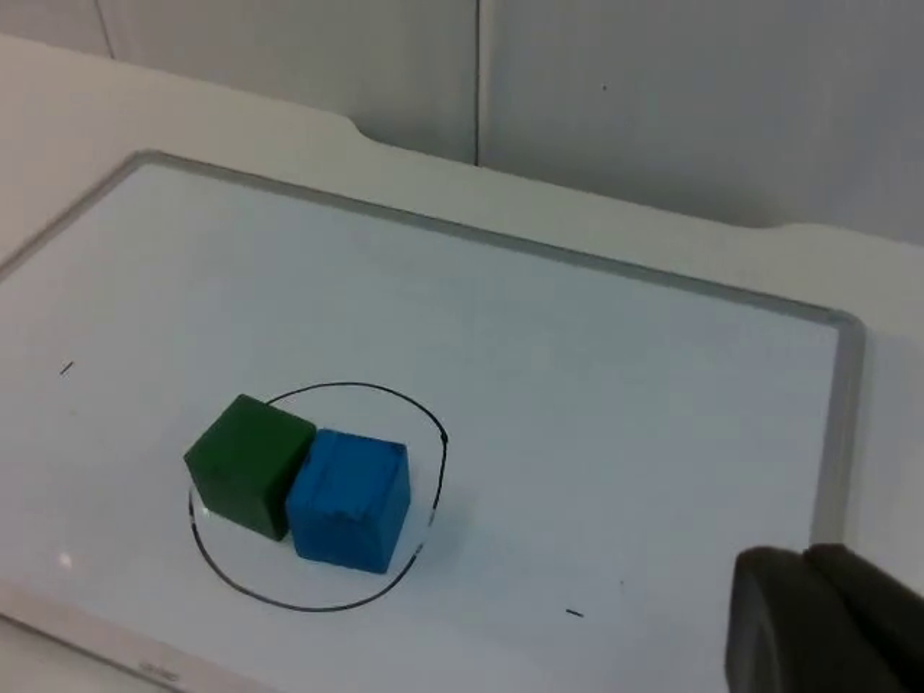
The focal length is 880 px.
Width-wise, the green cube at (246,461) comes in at 0.05 m.
